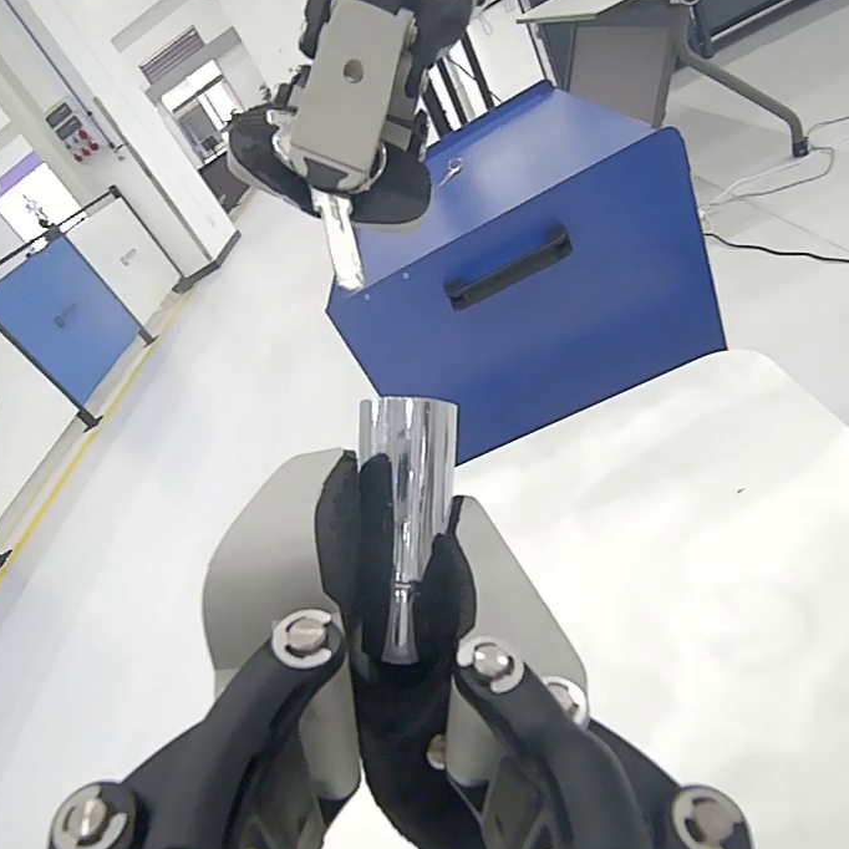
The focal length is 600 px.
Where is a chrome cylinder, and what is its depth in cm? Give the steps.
Position in the image: (410, 432)
Edge pixels: (395, 663), (409, 399)
Size in pixels = sqrt((409 - 395)**2 + (663 - 399)**2) = 264 px
Real size ~ 5.1 cm
Distance = focal length * real size / size in pixels = 600 * 5.1 / 264 = 11.6 cm
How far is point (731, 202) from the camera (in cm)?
208.6
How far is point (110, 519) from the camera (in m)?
2.81
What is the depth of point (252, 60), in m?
5.68
